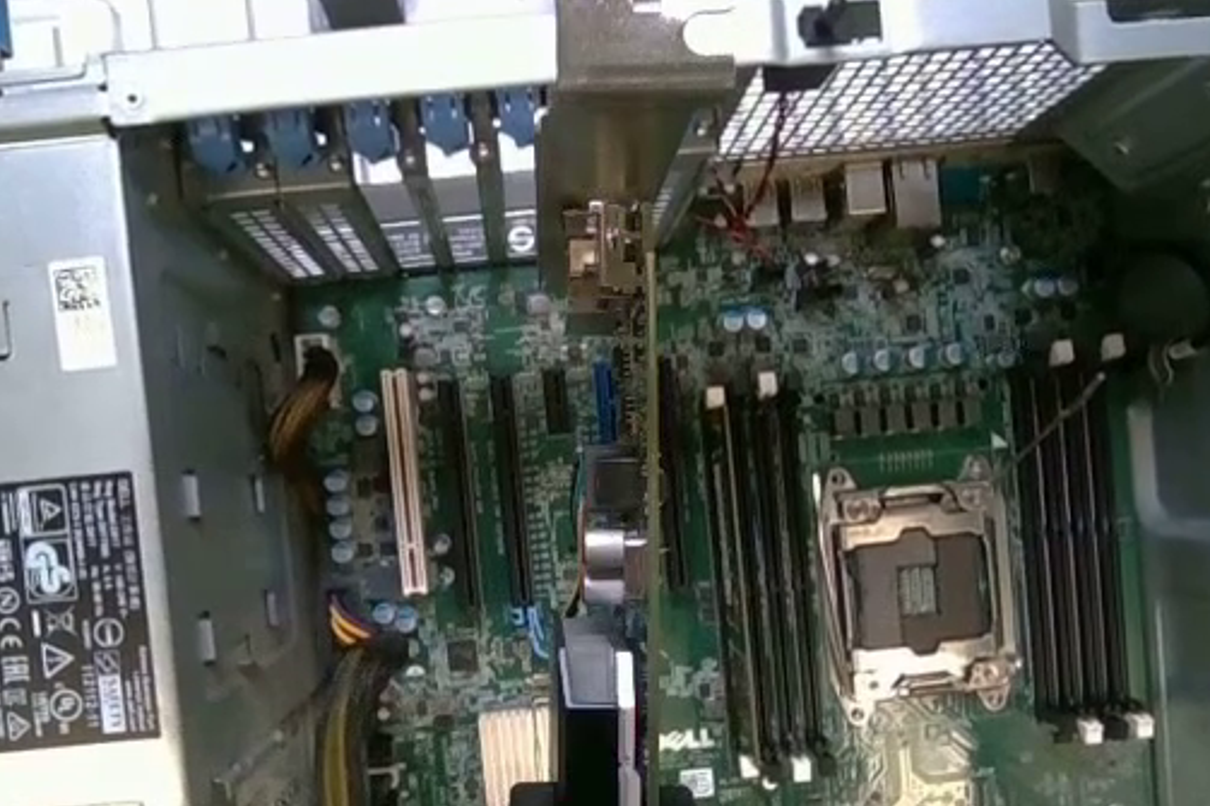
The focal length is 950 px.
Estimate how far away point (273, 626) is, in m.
0.318
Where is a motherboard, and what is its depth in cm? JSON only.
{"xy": [896, 643], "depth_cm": 37.4}
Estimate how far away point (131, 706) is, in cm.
22.8
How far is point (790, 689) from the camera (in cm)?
37.4
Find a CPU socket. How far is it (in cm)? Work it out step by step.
Location: (915, 554)
Edge pixels: (909, 486), (925, 695)
Apparent span = √((925 - 909)² + (695 - 486)²) = 210 px
True span ≈ 8.3 cm
Distance = focal length · true span / apparent span = 950 · 8.3 / 210 = 37.5 cm
